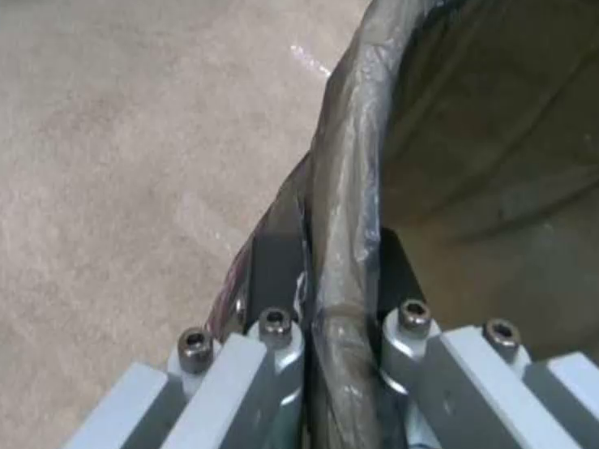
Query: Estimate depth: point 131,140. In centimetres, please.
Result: 49.5 cm.
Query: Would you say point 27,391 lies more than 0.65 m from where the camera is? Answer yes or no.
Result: no
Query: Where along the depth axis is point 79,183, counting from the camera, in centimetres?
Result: It's 43.6 cm away.
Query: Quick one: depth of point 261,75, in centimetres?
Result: It's roughly 68.1 cm from the lens.
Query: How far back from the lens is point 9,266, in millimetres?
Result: The depth is 364 mm.
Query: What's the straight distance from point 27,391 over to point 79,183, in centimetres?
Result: Approximately 18.2 cm.
